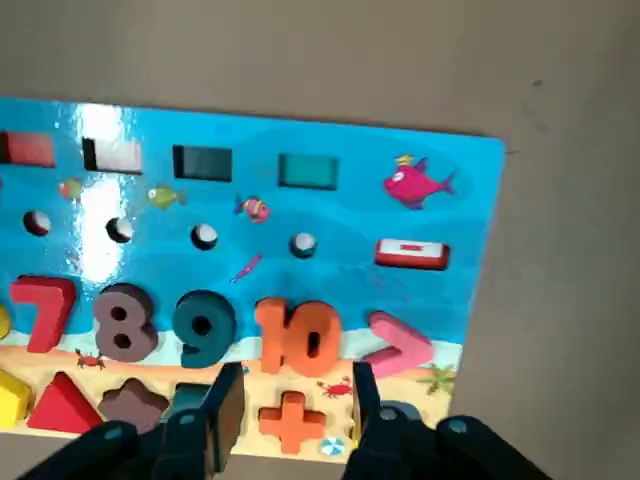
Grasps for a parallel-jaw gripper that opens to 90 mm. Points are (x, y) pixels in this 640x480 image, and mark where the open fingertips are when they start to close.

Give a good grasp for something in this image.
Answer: [[378, 285], [407, 390]]

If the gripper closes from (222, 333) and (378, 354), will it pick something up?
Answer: No

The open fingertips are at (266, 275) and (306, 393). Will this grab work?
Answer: Yes

